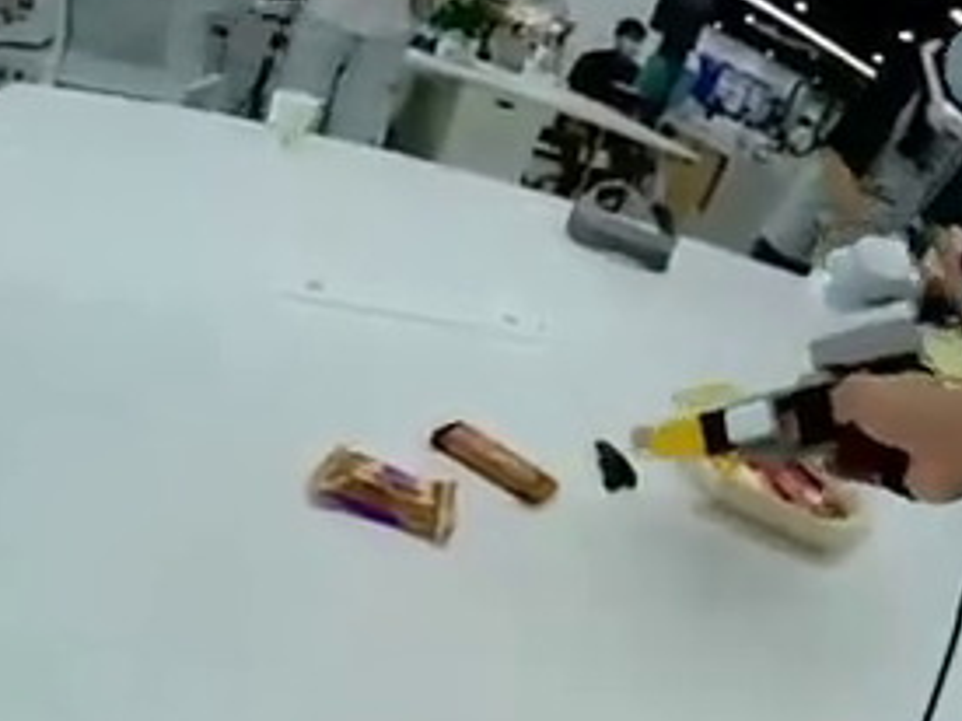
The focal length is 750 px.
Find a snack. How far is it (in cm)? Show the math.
Position in the image: (348, 481)
Opposite edges: (321, 468), (453, 516)
Size in the image = √((453 − 321)² + (516 − 468)²) = 140 px
Real size ≈ 8.1 cm
Distance from the camera = focal length × real size / size in the image = 750 × 8.1 / 140 = 43.4 cm
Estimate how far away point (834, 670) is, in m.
0.449
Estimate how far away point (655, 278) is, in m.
1.089
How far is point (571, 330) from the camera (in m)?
0.760
